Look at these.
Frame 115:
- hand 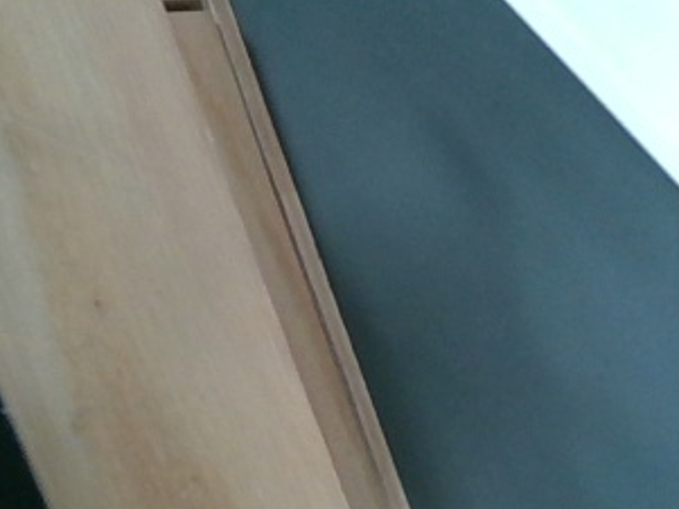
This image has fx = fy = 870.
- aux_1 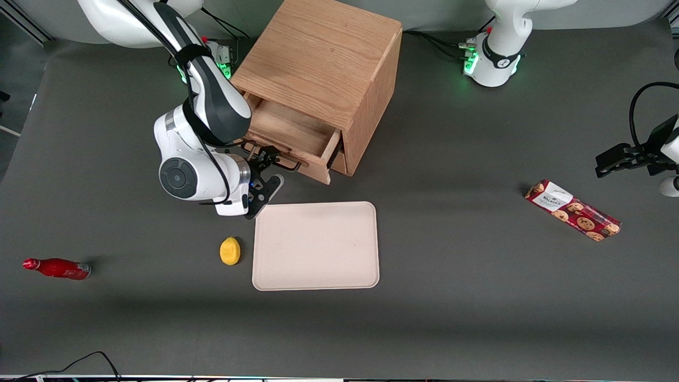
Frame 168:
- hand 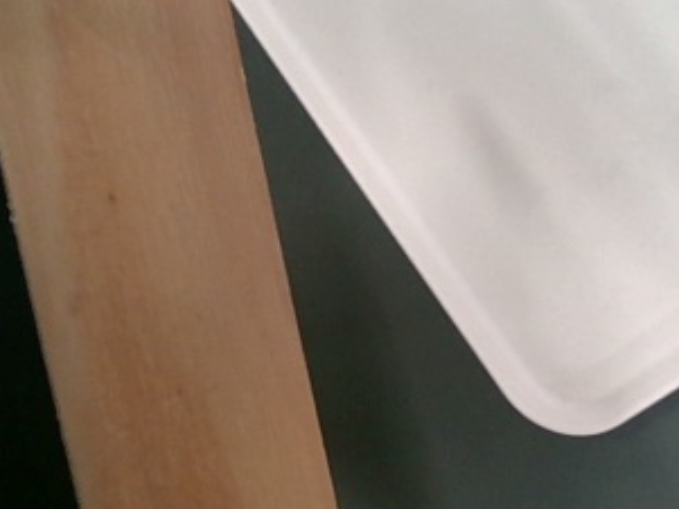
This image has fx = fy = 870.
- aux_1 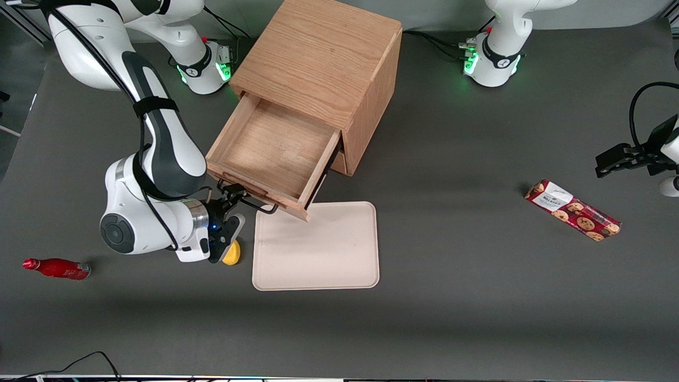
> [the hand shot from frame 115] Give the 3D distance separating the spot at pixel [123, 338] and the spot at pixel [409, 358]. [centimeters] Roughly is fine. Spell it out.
twenty-four centimetres
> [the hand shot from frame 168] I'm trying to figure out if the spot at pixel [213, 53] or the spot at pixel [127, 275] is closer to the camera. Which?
the spot at pixel [127, 275]
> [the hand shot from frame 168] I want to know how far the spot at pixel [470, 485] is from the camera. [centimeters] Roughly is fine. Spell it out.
thirty-eight centimetres
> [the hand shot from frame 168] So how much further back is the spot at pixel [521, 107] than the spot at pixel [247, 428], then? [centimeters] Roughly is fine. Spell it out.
fourteen centimetres
